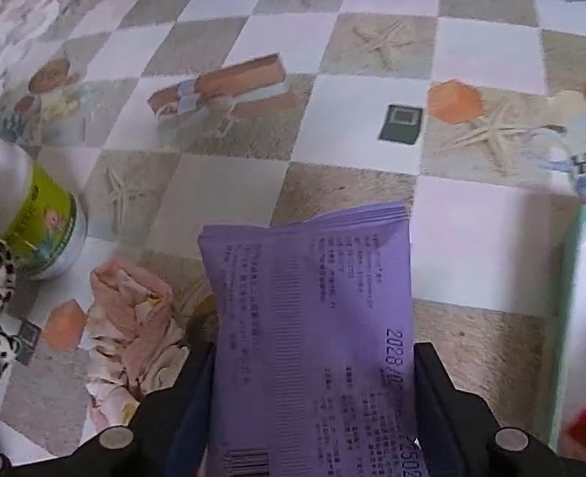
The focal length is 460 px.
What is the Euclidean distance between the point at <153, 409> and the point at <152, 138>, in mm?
around 212 millimeters

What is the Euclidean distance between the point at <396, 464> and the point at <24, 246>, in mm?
around 201 millimeters

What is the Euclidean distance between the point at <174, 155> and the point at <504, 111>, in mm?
around 186 millimeters

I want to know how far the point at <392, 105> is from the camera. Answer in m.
around 0.233 meters

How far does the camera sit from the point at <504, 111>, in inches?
around 8.4 inches

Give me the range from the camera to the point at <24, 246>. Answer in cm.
around 20.5 centimeters

